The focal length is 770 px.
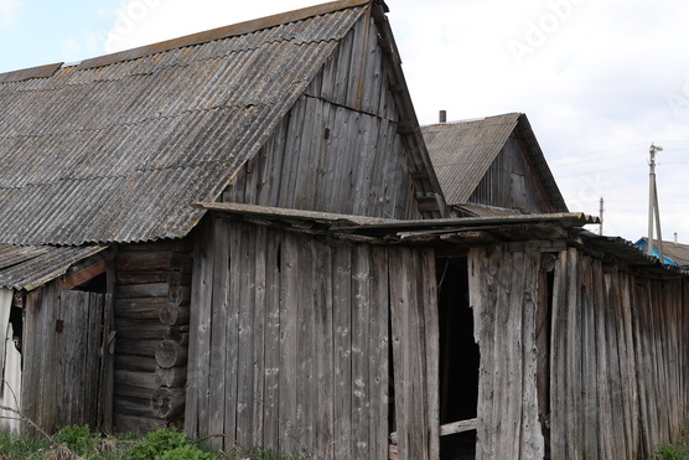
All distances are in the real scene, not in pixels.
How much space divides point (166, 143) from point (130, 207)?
136 cm

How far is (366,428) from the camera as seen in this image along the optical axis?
6945 mm

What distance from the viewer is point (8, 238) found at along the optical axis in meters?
9.31

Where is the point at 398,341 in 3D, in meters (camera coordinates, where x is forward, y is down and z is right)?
(6.87, 0.98, 0.46)

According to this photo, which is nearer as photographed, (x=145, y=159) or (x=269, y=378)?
(x=269, y=378)

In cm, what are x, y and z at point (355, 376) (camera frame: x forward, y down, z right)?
(707, 133, 8)

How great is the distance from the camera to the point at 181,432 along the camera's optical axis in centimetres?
794

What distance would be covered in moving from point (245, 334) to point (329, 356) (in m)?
1.02

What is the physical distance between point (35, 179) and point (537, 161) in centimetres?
1626

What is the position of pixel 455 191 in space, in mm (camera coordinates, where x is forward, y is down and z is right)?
(19823, -973, 2733)

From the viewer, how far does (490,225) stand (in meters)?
5.98

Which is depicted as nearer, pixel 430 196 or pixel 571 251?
pixel 571 251

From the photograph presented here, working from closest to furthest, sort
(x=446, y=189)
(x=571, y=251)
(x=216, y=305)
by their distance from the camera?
1. (x=571, y=251)
2. (x=216, y=305)
3. (x=446, y=189)

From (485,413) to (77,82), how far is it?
31.8ft

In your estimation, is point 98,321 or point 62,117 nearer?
point 98,321

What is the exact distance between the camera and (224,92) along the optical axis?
402 inches

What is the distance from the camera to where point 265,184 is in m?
9.23

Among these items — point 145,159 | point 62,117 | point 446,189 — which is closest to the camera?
point 145,159

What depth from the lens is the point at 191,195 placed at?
8345 millimetres

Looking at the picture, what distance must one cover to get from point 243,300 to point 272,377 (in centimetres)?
84

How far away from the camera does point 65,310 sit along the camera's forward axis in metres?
7.86

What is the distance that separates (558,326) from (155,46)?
28.6 feet

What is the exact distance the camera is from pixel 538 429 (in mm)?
6294
